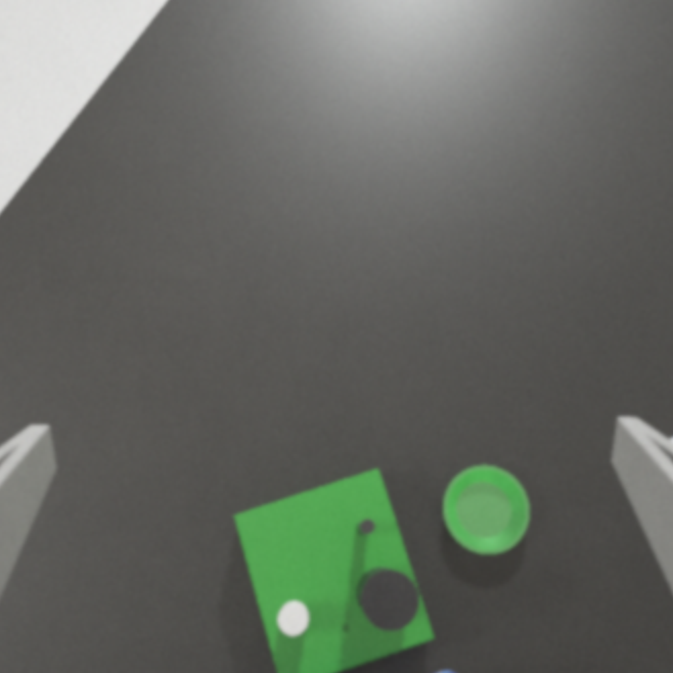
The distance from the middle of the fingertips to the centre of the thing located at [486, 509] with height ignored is 9.6 centimeters.
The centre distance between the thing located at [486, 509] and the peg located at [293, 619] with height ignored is 12.7 centimeters.
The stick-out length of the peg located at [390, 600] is 5.9 centimeters.
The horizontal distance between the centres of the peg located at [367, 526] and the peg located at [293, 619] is 6.0 centimeters.
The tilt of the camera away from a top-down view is 14°.
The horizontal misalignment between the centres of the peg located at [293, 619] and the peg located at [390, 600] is 5.0 centimeters.
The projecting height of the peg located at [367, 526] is 5.6 centimeters.
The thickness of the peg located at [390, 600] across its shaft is 2.8 centimeters.
